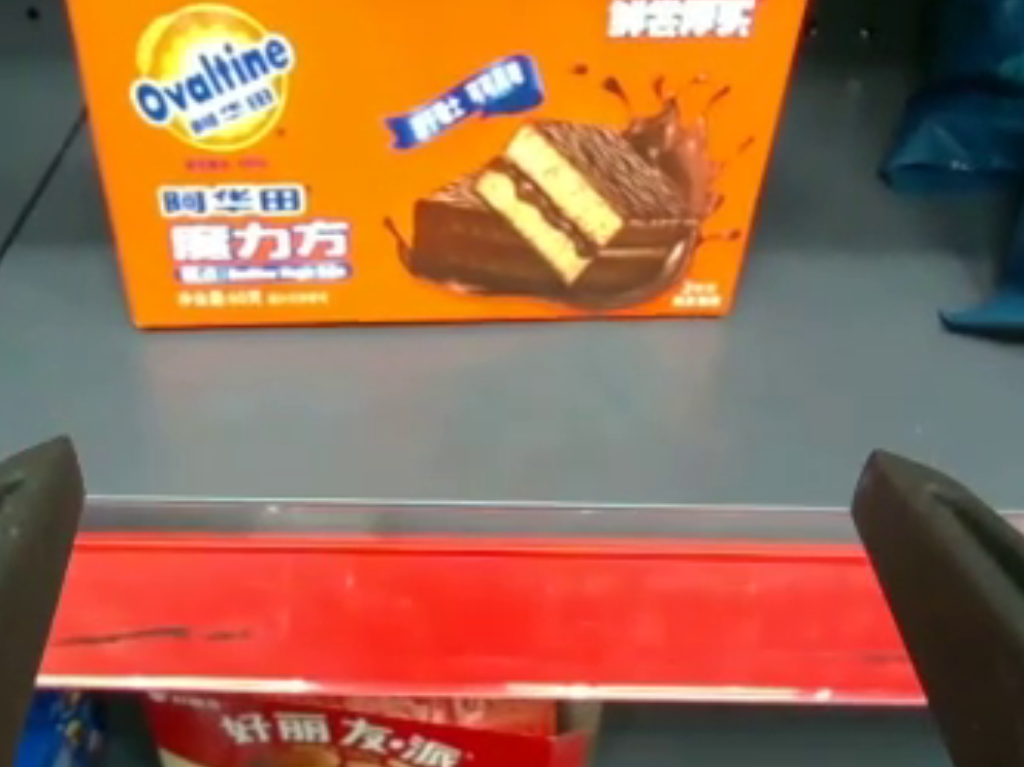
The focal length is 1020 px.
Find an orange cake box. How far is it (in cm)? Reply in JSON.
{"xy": [425, 137], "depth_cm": 25.5}
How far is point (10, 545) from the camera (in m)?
0.10
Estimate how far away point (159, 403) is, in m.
0.27
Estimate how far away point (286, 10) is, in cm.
23.5
